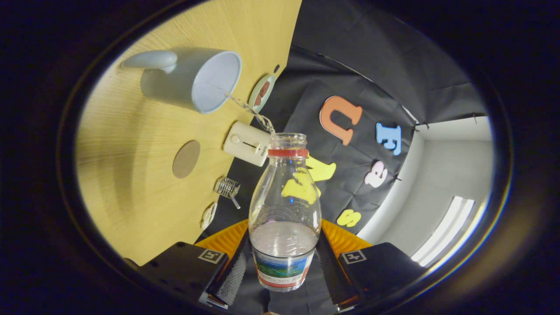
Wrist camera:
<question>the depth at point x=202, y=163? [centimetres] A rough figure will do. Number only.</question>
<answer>40</answer>
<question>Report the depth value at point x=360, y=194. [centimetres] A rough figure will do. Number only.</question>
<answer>105</answer>
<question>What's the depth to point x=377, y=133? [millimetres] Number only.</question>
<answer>932</answer>
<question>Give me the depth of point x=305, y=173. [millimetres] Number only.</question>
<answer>109</answer>
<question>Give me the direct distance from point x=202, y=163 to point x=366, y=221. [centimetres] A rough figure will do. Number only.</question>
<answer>150</answer>
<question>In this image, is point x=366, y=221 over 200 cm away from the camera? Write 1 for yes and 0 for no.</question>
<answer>0</answer>
